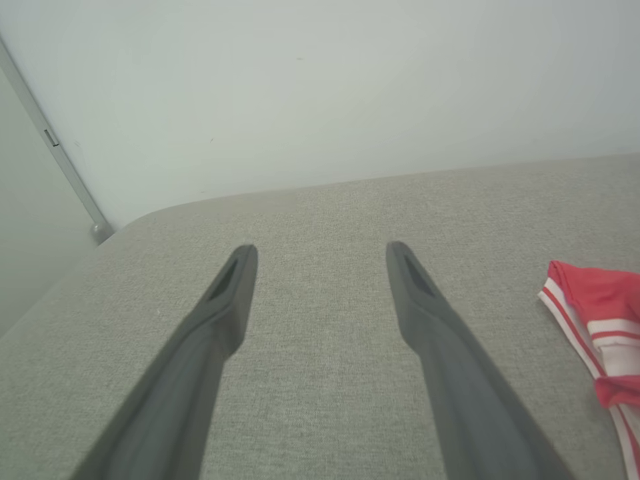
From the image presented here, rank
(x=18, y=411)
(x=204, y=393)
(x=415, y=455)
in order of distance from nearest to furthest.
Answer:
(x=204, y=393) → (x=415, y=455) → (x=18, y=411)

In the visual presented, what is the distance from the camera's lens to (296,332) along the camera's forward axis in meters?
0.247

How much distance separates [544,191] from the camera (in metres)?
0.341

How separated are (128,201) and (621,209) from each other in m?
0.895

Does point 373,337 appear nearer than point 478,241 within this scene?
Yes

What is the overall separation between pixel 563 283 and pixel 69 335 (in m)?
0.408

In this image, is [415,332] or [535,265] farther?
[535,265]

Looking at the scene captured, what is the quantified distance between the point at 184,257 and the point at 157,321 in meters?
0.098

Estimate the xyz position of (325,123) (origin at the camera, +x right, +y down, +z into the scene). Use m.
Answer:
(0.012, -0.223, 0.614)

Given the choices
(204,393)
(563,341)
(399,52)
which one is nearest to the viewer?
(204,393)

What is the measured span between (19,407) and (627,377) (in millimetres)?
399

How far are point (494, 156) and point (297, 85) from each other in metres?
0.396

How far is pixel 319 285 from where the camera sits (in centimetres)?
28.4

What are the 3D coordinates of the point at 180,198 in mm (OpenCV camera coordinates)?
(-319, -96, 759)

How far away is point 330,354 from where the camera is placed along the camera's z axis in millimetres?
226

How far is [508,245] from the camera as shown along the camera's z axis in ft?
0.909

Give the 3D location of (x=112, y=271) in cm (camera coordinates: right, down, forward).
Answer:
(-23.9, 3.6, 38.5)

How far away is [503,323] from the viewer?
0.217 metres

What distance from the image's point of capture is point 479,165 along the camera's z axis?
612mm

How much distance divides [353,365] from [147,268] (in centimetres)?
26.5

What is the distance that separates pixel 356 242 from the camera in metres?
0.325

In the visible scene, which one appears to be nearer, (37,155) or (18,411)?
(18,411)

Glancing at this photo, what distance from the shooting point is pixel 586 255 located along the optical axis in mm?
248
